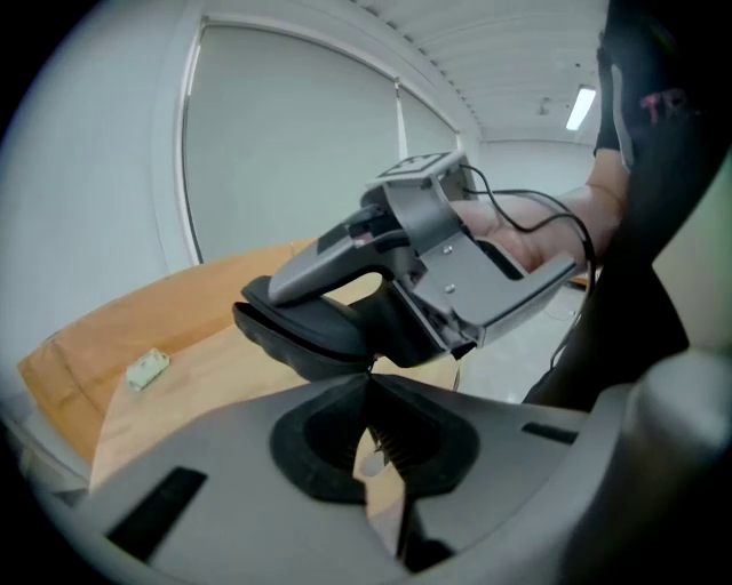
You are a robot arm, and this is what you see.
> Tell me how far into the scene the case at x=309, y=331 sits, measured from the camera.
120 millimeters
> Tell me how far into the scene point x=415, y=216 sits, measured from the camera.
98 millimeters
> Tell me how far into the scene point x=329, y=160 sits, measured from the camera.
991 millimeters
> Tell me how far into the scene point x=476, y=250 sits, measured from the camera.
88 millimeters
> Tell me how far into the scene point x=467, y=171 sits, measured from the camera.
121 millimeters
